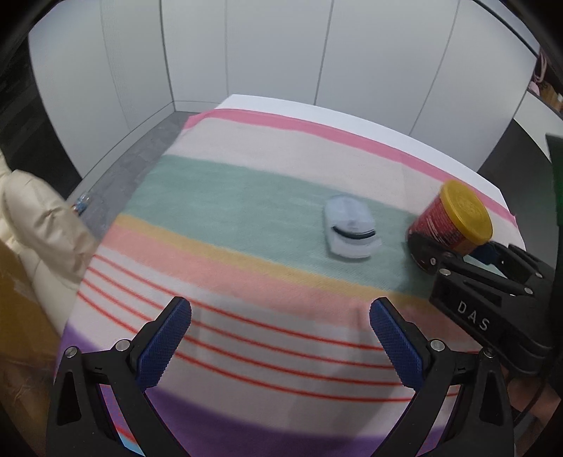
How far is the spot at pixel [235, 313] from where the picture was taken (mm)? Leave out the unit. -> 127
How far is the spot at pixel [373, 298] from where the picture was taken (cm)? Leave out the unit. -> 13.8
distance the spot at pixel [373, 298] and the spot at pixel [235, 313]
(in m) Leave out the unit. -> 0.095
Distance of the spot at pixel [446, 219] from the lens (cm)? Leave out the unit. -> 11.5
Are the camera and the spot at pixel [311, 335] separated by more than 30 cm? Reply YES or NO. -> NO
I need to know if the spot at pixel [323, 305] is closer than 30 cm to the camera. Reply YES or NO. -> YES
